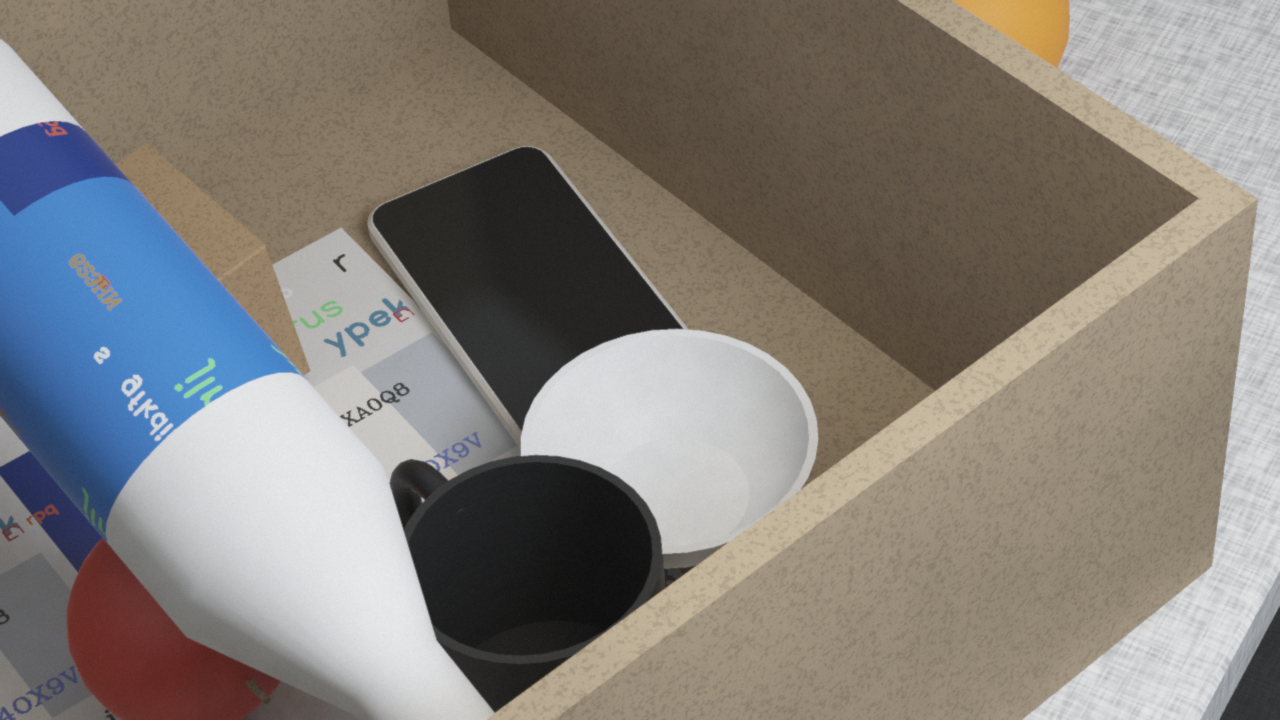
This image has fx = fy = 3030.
distance camera the phone at <515, 274>
A. 195.7 cm
B. 109.7 cm
B
Tell me the distance from the viewpoint to the mug at <525, 562>.
A. 148.0 cm
B. 97.1 cm
B
Report the depth value at the bowl at <683, 431>.
A. 103.9 cm
B. 21.9 cm
C. 47.7 cm
D. 226.1 cm
A
